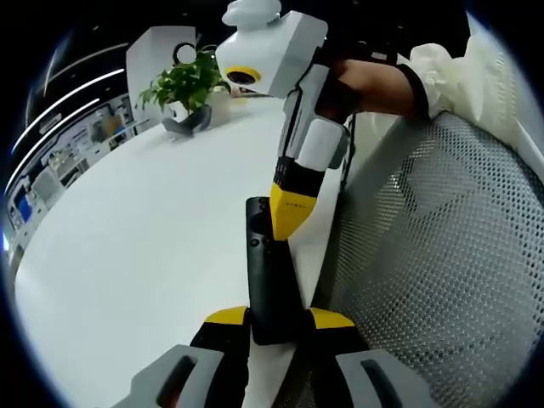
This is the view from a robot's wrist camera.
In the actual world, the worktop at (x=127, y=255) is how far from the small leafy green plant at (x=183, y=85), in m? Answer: 0.58 metres.
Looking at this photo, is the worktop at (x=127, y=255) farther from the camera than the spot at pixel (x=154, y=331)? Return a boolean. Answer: True
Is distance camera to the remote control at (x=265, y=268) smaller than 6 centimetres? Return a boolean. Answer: False
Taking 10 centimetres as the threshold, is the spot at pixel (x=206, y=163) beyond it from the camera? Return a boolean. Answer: True
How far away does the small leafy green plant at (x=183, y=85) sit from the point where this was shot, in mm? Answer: 424 millimetres.
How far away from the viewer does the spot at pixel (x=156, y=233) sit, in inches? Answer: 7 inches.
